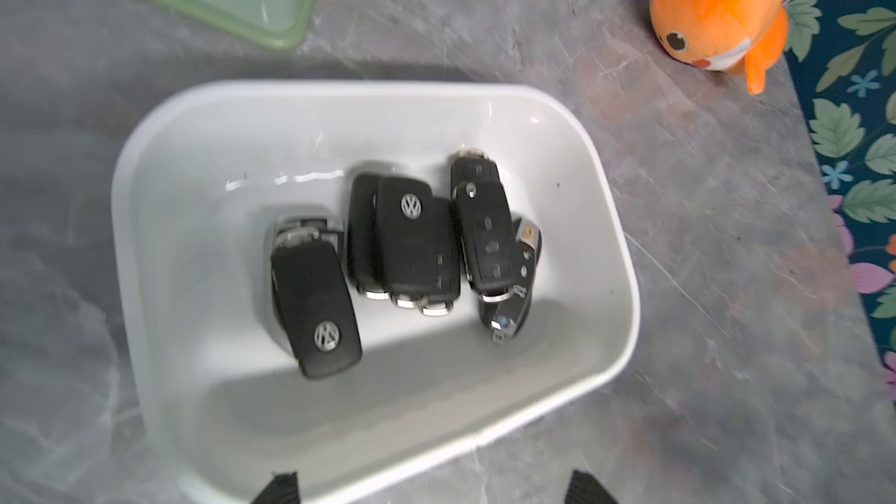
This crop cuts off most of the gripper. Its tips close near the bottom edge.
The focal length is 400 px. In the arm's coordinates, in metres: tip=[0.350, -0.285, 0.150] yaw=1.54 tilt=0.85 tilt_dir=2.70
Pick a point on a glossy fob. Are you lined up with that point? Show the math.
Glossy fob: at (518, 279)
Where the gripper would land if it went straight down: (361, 451)
Gap right in the image ≈ 0.100 m
Gap up in the image ≈ 0.088 m
Image right, in the arm's axes = (cos(yaw), sin(yaw)) = (cos(1.54), sin(1.54)) = (0.031, 1.000)
Image up, in the arm's axes = (-sin(yaw), cos(yaw)) = (-1.000, 0.031)
Move = gap right × image right + gap up × image up = 0.100 × (0.031, 1.000) + 0.088 × (-1.000, 0.031) = (-0.085, 0.103) m
Goal = tip + move = (0.350, -0.285) + (-0.085, 0.103) = (0.265, -0.182) m
Length of the move = √((-0.085)² + 0.103²) = 0.134 m
Lined up (within 0.02 m)? 0.134 ≥ 0.02, so no
